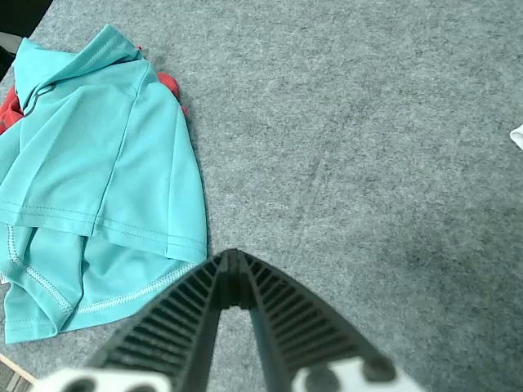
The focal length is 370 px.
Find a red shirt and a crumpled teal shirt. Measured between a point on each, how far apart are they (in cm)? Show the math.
Red shirt: pixel (168, 83), depth ≈ 34.1 cm
Crumpled teal shirt: pixel (97, 180), depth ≈ 30.0 cm
Gap across the image ≈ 10.3 cm
Depth gap = 34.1 − 30.0 = 4.1 cm
Straight-line distance = √(gap across the image² + depth gap²) = √(10.3² + 4.1²) = 11.1 cm
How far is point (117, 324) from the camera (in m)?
0.290
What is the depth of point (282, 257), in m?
0.276
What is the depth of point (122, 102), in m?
0.315
